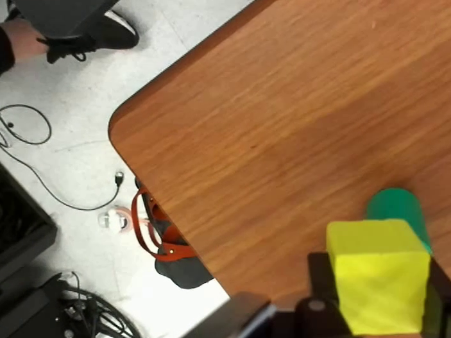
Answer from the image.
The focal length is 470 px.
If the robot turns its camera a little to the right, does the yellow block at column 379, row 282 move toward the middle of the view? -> Yes.
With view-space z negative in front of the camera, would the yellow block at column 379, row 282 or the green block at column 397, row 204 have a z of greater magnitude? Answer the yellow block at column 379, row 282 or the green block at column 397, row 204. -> The green block.
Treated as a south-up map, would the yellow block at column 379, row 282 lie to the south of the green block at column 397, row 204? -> No.
